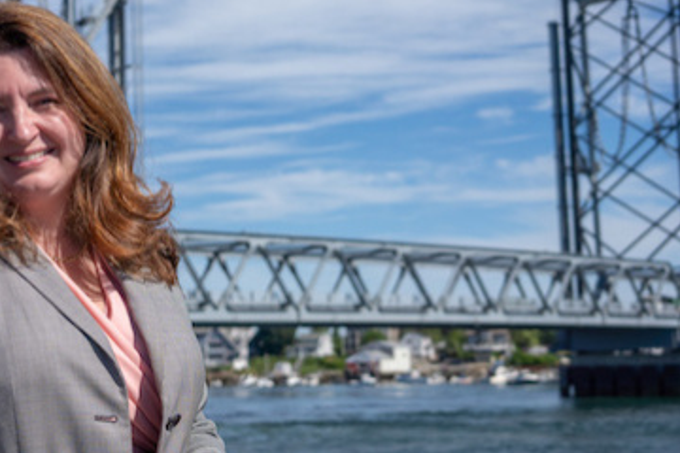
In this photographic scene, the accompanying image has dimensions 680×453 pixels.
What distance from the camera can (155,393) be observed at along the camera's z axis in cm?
194

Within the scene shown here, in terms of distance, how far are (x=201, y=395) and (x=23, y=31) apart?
66cm

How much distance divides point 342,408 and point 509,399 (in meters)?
13.4

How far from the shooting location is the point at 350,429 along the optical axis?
3876 centimetres

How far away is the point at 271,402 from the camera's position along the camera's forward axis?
71072mm

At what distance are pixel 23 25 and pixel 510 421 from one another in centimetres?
4160

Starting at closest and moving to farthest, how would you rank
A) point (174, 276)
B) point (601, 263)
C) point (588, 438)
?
point (174, 276), point (588, 438), point (601, 263)

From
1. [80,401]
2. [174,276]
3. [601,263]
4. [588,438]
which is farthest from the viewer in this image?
[601,263]

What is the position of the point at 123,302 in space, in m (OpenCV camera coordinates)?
(-0.35, 0.12, 2.02)

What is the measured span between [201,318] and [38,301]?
3466cm

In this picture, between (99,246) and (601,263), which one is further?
(601,263)

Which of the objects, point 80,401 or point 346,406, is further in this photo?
point 346,406

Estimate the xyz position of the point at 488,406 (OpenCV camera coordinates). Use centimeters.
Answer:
(648, 794, 5733)

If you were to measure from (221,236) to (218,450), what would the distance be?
35.9 metres

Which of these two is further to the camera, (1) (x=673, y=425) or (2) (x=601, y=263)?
(2) (x=601, y=263)

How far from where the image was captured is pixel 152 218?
2.16m

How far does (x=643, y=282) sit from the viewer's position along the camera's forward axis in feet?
204

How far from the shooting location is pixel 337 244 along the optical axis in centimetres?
4253

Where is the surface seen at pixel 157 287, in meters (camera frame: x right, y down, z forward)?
(-0.30, 0.10, 2.07)

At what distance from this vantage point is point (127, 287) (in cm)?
202

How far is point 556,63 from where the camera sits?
61.6 meters

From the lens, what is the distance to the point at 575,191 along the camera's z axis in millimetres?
60904

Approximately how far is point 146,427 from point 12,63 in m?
0.62
